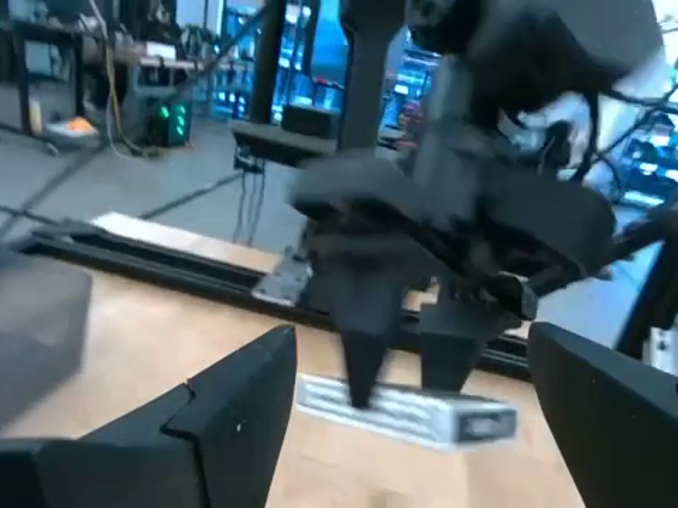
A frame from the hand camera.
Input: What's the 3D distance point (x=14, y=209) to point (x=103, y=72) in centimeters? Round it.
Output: Approx. 180 cm.
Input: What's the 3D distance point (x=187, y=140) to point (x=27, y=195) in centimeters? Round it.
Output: Approx. 222 cm.
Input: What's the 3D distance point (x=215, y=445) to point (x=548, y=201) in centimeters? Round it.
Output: Approx. 20 cm.
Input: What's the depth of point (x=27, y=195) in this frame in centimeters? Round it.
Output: Approx. 292 cm.
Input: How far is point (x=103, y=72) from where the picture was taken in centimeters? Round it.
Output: Approx. 398 cm.
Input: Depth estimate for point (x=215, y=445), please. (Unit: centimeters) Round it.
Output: Approx. 6 cm.
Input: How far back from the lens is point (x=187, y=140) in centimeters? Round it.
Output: Approx. 496 cm.
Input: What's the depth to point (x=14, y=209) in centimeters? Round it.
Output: Approx. 272 cm.
